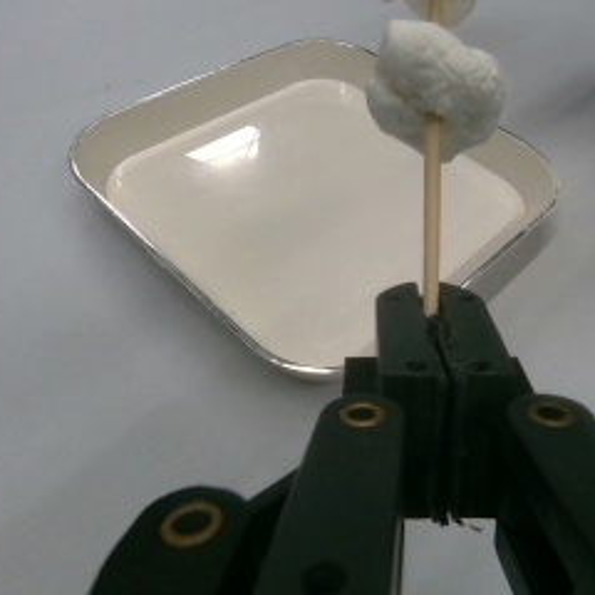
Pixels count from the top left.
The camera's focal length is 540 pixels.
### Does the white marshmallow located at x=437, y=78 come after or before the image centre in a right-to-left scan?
Before.

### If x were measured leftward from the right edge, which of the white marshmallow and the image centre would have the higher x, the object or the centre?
The centre.

